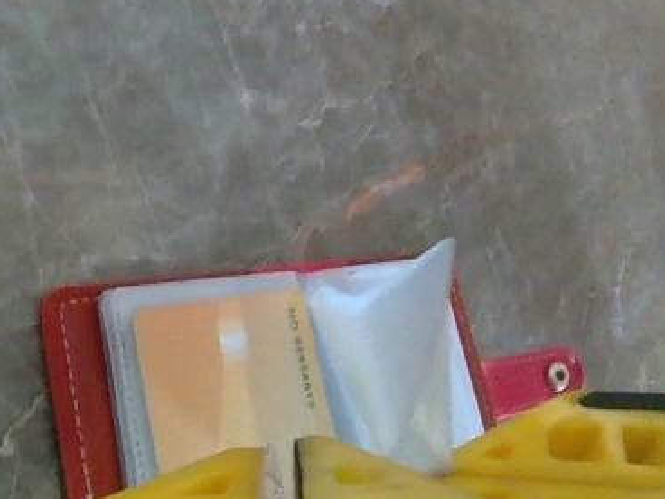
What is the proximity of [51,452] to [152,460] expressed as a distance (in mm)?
19

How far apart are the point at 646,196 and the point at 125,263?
424 mm

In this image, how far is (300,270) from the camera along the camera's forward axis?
19.6 cm

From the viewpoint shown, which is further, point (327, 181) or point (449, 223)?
point (449, 223)

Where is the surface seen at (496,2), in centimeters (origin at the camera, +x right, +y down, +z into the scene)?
(7.9, -11.9, 34.5)

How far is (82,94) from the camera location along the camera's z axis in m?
0.151

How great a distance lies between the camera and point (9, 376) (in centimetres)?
12.9

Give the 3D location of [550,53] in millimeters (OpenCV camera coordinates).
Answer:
(118, -107, 393)

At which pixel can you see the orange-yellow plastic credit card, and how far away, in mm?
(221, 384), 155 mm

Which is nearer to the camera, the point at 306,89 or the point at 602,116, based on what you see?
the point at 306,89

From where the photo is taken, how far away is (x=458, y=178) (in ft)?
0.928

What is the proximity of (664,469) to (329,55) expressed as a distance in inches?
5.94

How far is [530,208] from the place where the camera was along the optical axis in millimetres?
335

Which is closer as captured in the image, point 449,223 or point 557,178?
point 449,223

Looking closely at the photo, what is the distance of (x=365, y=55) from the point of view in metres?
0.246

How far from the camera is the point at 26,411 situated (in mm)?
131

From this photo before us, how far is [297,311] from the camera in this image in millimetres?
177

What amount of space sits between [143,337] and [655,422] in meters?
0.102
